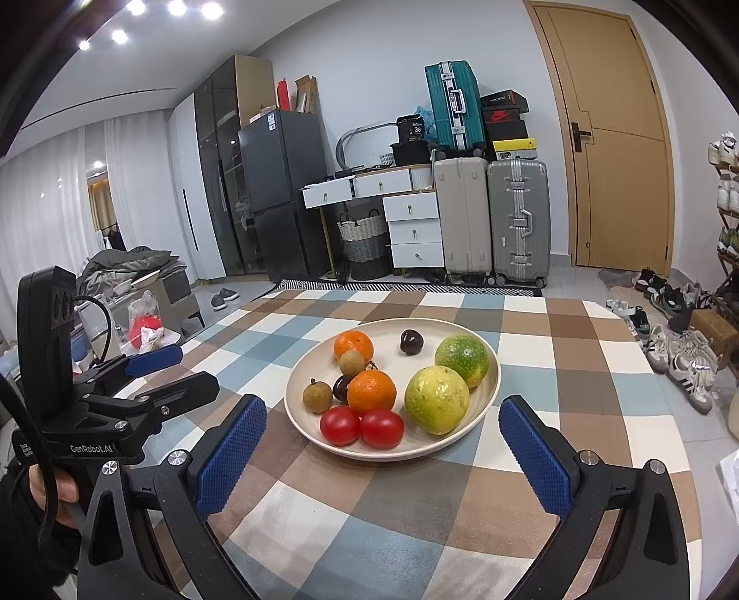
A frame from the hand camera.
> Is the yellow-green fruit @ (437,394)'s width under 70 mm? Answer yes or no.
Yes
